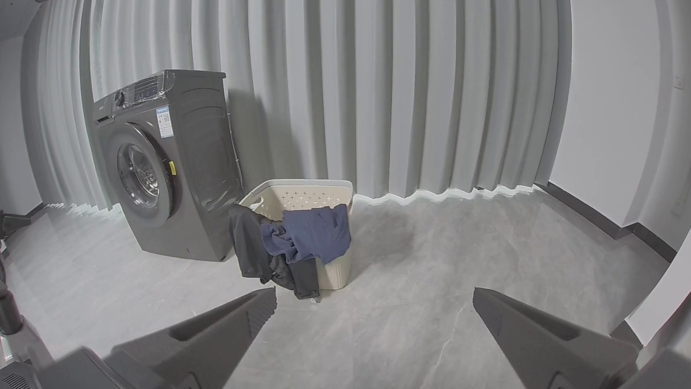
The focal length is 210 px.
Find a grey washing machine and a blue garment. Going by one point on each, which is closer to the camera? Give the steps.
Grey washing machine: pixel (177, 132), depth ≈ 60.0 cm
Blue garment: pixel (316, 233), depth ≈ 53.4 cm
Comparison: 53.4 < 60.0
Answer: blue garment
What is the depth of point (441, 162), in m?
1.331
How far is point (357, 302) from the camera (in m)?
0.704
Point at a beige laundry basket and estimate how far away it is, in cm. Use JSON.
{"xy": [270, 197], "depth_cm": 83.6}
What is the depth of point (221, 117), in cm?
88.4
